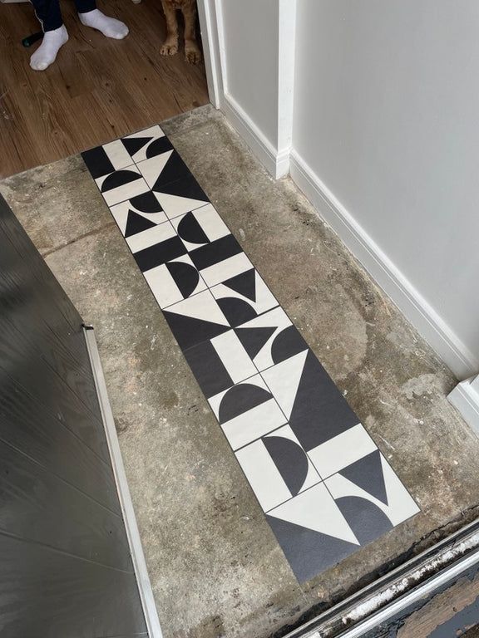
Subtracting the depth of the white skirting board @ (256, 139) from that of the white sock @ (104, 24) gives 0.48 m.
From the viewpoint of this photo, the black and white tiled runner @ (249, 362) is 1.99 m away.
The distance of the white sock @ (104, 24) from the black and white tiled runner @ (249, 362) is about 1.58 m.
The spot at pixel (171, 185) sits 2.34 m from the camera.
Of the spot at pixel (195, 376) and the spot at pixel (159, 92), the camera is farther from the spot at pixel (159, 92).
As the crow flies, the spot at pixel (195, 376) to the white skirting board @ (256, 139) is 0.82 m.
